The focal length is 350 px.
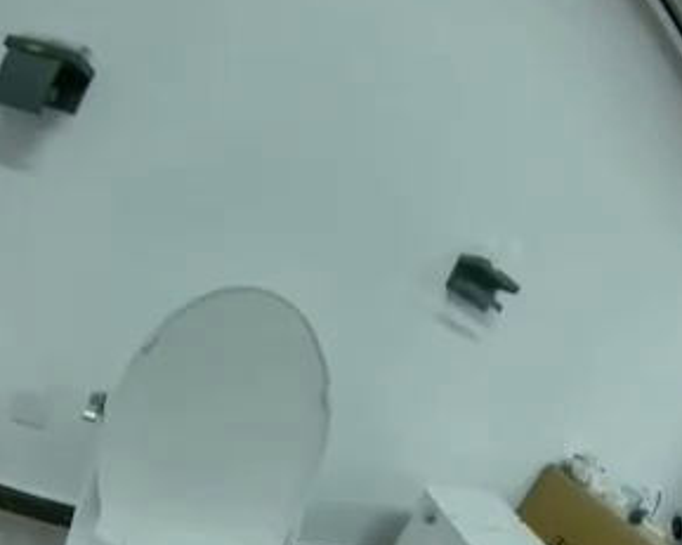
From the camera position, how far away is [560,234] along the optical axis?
1.091 metres

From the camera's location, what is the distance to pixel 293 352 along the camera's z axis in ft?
1.837

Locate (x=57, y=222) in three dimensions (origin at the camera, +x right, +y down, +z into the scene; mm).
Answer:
(-598, -143, 681)

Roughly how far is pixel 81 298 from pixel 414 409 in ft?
3.016

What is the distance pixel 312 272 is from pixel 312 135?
0.312 m

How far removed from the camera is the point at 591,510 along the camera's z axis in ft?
3.136

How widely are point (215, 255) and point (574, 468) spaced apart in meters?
1.544

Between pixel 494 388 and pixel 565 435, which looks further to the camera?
pixel 565 435

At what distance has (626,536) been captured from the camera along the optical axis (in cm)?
79.7

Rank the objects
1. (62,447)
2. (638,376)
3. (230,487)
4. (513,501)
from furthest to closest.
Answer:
(638,376), (513,501), (62,447), (230,487)

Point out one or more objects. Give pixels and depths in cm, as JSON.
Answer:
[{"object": "lid", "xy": [208, 406], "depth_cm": 49.6}]

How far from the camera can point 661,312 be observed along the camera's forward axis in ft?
4.459

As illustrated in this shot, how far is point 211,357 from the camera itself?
50.6 cm

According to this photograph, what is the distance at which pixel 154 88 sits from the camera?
724mm

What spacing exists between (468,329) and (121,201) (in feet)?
3.099

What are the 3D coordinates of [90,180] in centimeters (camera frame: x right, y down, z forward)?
(-51.8, -22.3, 69.9)

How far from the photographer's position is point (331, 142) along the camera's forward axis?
85.0cm

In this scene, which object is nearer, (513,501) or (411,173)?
(411,173)
